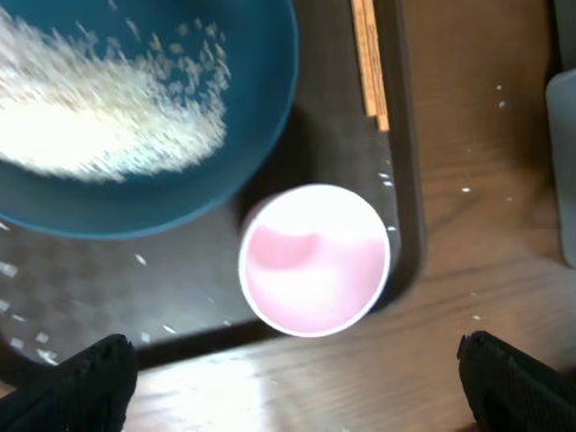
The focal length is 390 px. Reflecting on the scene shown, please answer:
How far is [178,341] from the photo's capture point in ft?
0.86

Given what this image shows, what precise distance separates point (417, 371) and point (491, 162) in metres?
0.18

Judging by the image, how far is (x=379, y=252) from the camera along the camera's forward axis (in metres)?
0.20

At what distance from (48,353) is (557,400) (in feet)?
0.89

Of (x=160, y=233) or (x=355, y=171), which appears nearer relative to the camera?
(x=160, y=233)

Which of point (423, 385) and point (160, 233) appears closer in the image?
point (160, 233)

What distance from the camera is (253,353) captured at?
0.916ft

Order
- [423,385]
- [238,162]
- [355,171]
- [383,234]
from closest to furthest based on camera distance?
[383,234]
[238,162]
[355,171]
[423,385]

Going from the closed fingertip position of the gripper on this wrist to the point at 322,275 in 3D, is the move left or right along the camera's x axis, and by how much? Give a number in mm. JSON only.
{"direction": "right", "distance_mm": 21}

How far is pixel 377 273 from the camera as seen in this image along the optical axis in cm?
20.6

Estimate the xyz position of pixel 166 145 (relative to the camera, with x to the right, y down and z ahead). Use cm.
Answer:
(-7.5, -4.3, 24.2)

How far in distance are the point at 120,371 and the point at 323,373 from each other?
23.1 cm

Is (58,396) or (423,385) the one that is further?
(423,385)

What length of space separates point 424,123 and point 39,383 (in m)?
0.28

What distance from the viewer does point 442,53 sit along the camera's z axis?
0.949 feet

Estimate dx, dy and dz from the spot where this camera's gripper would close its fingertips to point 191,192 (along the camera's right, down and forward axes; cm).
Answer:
(-5.7, -4.7, 13.2)

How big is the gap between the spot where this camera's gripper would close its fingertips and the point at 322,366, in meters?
0.21

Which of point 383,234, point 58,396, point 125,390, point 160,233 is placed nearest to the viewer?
point 58,396

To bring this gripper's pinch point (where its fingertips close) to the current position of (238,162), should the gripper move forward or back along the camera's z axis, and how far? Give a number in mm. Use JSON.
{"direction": "forward", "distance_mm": 132}

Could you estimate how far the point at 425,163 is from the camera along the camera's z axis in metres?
0.30

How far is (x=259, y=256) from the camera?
263mm

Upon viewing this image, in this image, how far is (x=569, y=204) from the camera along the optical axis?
1.054ft

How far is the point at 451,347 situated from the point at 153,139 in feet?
0.92

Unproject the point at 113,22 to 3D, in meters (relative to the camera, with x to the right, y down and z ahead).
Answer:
(-0.102, -0.114, 0.228)

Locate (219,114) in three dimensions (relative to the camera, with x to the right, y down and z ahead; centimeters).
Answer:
(-4.4, -6.4, 24.7)

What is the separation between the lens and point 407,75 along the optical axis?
0.28m
